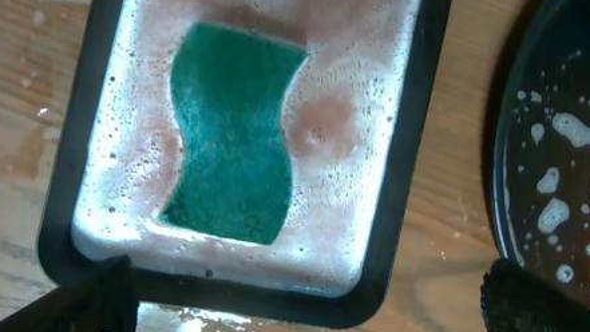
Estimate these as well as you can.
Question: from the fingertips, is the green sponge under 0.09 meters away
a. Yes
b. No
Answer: b. No

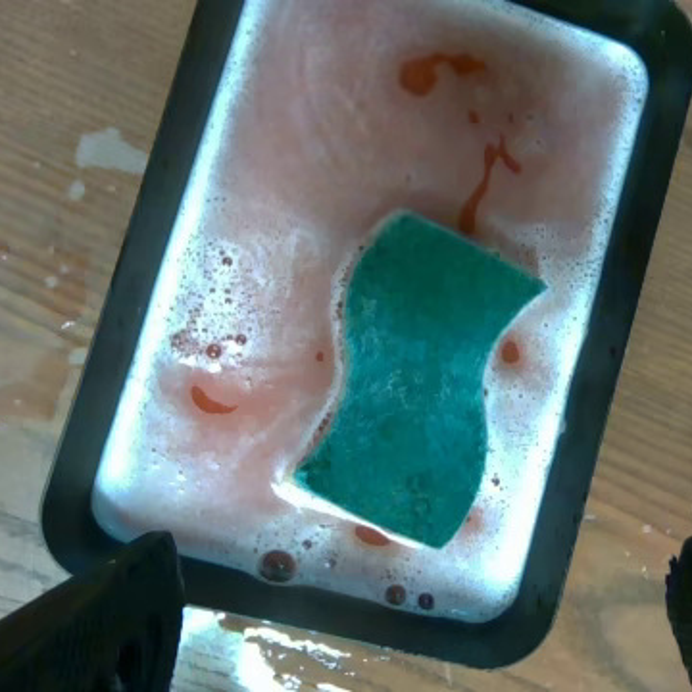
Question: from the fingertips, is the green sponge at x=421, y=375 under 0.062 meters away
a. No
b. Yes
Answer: a. No

